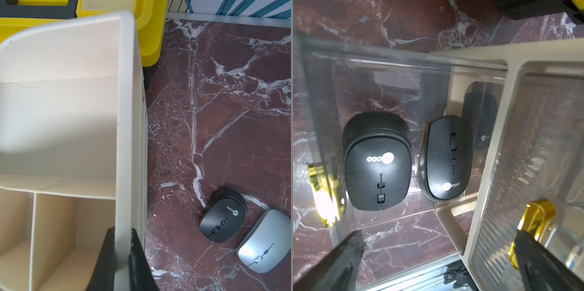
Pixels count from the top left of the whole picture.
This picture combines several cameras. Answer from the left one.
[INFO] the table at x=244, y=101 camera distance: 14.5 inches
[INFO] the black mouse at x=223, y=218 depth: 13.0 inches
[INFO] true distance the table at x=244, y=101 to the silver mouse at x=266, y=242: 9.8 inches
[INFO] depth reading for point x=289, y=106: 14.4 inches
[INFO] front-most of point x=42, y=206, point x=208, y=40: Point x=42, y=206
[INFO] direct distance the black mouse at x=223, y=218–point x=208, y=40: 13.5 inches
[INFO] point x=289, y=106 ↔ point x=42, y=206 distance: 17.6 inches
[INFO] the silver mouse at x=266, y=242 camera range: 13.1 inches
